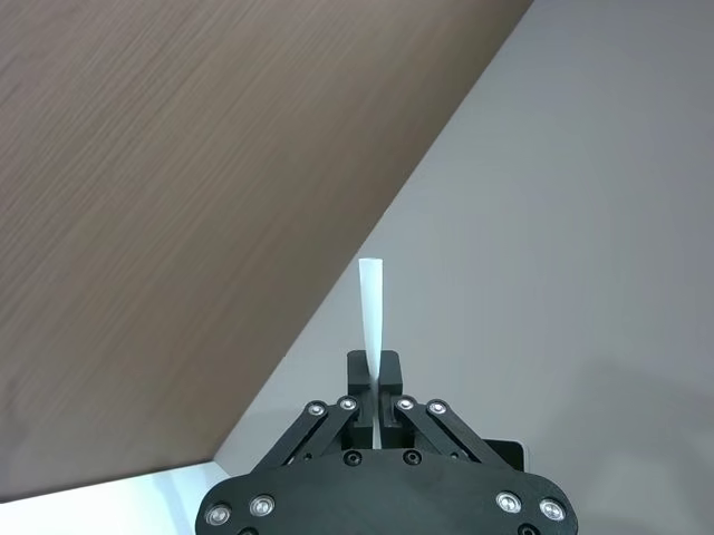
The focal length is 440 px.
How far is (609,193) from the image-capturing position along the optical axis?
74.4 centimetres

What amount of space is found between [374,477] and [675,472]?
0.705m

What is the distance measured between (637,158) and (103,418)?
89.2 centimetres

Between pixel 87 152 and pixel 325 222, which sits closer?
pixel 87 152

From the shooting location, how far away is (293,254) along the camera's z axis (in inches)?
27.09

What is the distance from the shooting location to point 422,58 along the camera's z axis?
2.242 ft

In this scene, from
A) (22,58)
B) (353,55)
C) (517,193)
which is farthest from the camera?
(517,193)

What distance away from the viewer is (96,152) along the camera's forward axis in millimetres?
347

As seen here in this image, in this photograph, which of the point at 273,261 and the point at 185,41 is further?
the point at 273,261

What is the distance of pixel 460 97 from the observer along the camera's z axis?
2.874 ft

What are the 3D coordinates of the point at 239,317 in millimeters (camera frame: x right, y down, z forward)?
(-174, 71, 654)

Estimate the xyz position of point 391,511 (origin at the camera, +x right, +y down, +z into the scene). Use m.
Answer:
(0.009, 0.064, 0.116)

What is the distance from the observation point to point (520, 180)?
808mm

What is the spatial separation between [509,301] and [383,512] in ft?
2.292

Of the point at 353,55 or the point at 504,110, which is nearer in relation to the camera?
the point at 353,55

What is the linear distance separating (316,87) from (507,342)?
512mm

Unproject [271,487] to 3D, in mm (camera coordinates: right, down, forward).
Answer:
(-24, 61, 122)

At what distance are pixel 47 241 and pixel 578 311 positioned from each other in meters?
0.724

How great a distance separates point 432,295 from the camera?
2.647 feet

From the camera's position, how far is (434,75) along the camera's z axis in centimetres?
74.6

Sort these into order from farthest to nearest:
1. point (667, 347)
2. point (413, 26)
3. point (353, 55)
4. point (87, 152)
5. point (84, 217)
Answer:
1. point (667, 347)
2. point (413, 26)
3. point (353, 55)
4. point (84, 217)
5. point (87, 152)

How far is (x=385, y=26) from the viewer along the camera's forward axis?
0.565 meters

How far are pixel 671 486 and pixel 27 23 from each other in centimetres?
86.8
